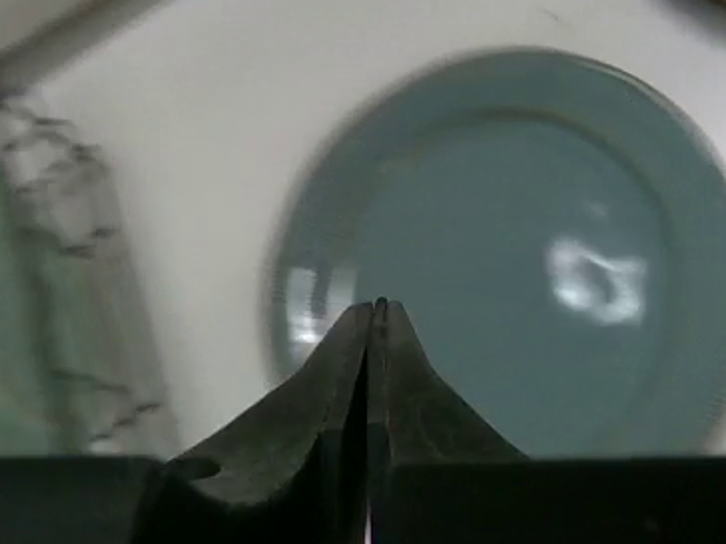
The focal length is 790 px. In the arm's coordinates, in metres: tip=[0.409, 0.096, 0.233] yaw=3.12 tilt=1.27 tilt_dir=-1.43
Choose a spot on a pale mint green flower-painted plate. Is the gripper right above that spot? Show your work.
Pale mint green flower-painted plate: at (525, 196)
Going straight down, the gripper lands at: (614, 420)
Offset right in the image ≈ -0.029 m
Offset up in the image ≈ 0.100 m
Image right, in the arm's axes = (cos(yaw), sin(yaw)) = (cos(3.12), sin(3.12)) = (-1.000, 0.022)
Image up, in the arm's axes = (-sin(yaw), cos(yaw)) = (-0.022, -1.000)
Move = offset right · image right + offset up · image up = -0.029 · (-1.000, 0.022) + 0.100 · (-0.022, -1.000) = (0.027, -0.101) m
New position = tip + move = (0.409, 0.096) + (0.027, -0.101) = (0.436, -0.005) m
Length of the move = √(0.027² + (-0.101)²) = 0.105 m
Lined up (within 0.02 m)? 0.105 ≥ 0.02, so no
